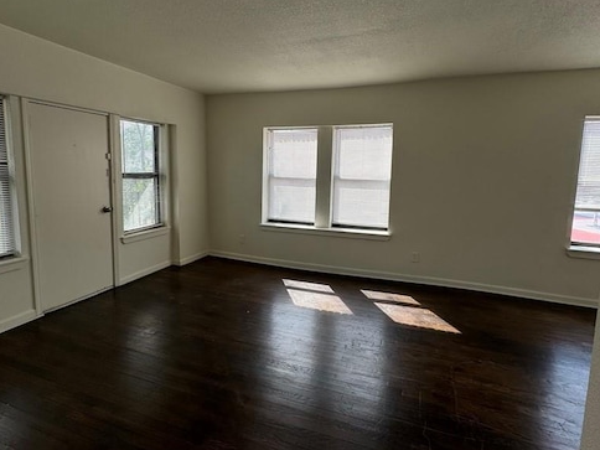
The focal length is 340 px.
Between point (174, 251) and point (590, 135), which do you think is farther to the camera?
point (174, 251)

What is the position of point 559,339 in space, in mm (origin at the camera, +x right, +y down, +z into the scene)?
(2150, 932, 2848)

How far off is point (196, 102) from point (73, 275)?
2683mm

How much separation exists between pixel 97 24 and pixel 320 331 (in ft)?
9.65

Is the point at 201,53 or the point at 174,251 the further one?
the point at 174,251

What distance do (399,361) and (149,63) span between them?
3.56 metres

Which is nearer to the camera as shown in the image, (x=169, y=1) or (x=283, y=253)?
(x=169, y=1)

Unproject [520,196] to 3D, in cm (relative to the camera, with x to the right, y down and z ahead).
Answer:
(235, -32, 357)

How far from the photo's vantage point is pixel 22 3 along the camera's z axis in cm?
213

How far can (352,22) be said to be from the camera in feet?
7.50

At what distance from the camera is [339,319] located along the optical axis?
10.3ft

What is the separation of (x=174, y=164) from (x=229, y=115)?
1.04 m

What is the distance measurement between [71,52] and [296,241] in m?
3.19

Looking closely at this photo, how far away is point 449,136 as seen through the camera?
3734 mm

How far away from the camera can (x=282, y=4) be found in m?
2.04

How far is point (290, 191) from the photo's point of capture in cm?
471

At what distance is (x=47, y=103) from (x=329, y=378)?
10.7 feet

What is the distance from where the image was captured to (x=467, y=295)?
3780mm

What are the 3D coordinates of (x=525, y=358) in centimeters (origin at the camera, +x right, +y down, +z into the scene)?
(166, 98, 255)

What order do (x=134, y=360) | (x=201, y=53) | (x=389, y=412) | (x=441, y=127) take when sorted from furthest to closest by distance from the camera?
(x=441, y=127), (x=201, y=53), (x=134, y=360), (x=389, y=412)

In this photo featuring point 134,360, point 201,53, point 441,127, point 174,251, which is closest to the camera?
point 134,360

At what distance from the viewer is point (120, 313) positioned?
10.6ft

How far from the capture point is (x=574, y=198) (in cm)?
341
